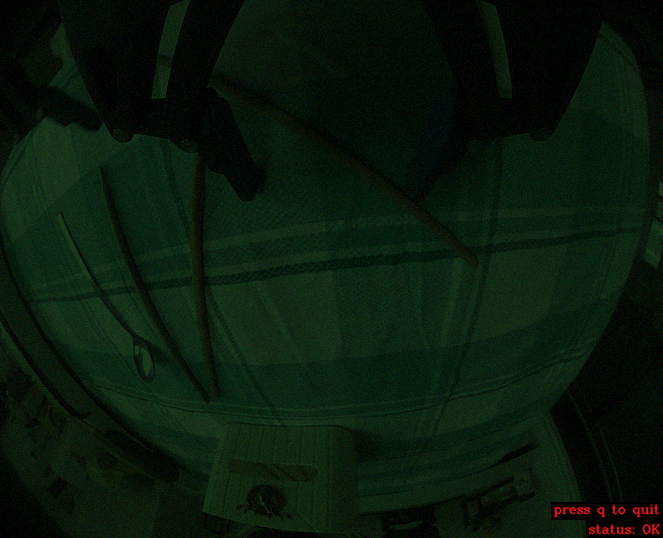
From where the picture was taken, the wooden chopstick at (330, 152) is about 11.0 cm away.
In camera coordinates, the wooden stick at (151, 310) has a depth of 15.5 cm.
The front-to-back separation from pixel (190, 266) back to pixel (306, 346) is 3.0 cm.
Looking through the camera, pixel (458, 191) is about 11.8 cm away.
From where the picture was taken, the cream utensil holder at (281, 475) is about 18.5 cm away.
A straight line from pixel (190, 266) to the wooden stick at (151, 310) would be 6.1 cm long.
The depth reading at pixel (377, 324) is 16.0 cm.
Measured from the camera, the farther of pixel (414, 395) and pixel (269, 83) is pixel (414, 395).
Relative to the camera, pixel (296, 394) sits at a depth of 20.2 cm.
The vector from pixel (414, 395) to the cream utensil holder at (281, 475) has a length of 15.6 cm.
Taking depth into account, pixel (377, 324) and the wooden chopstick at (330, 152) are 10.7 cm apart.
